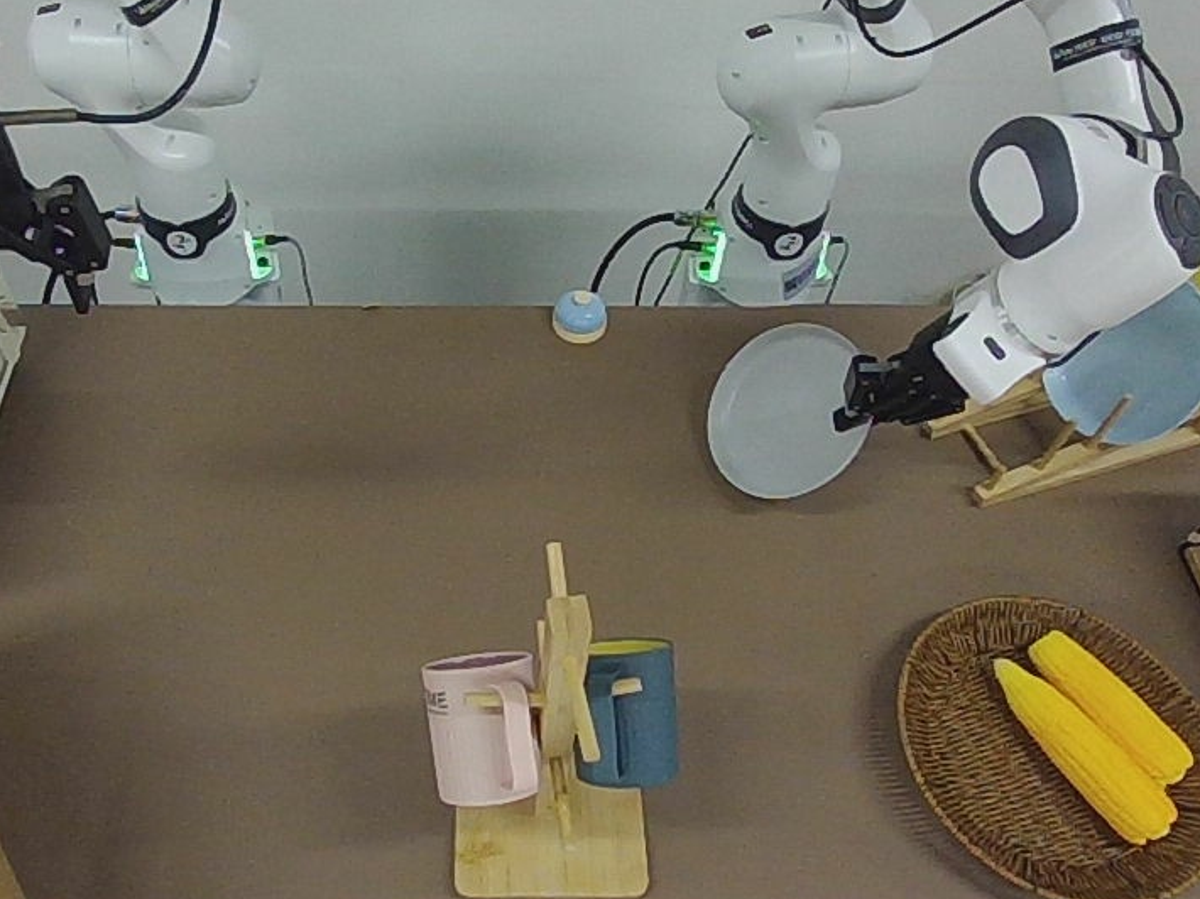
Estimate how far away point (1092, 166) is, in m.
0.78
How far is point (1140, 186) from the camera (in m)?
0.76
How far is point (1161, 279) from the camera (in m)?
0.76
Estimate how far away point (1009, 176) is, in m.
0.81
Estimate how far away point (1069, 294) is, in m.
0.80
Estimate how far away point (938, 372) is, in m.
0.91
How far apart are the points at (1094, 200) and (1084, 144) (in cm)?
4.9
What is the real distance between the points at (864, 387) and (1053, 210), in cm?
22.6
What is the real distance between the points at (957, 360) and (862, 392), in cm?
13.4
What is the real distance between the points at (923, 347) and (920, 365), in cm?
1.7
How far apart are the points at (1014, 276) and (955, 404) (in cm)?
18.1
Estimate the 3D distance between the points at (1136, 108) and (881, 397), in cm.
30.9
